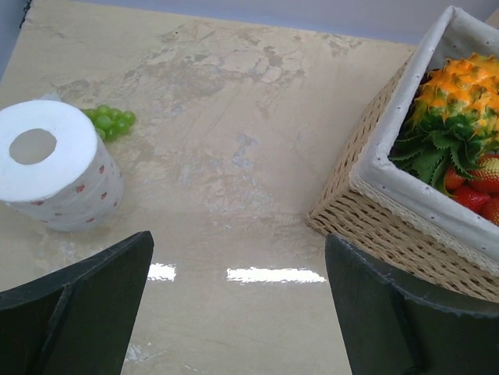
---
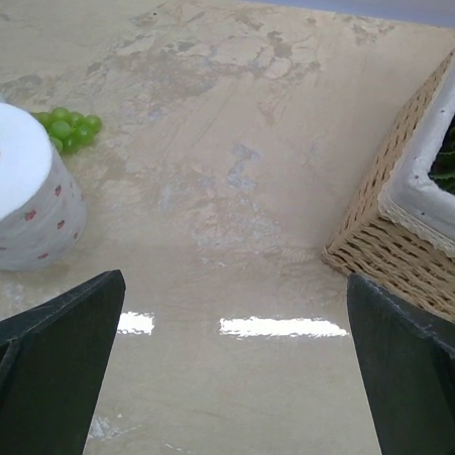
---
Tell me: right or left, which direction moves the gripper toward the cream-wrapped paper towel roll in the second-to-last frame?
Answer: left
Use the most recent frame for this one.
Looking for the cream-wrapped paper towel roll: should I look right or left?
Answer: left
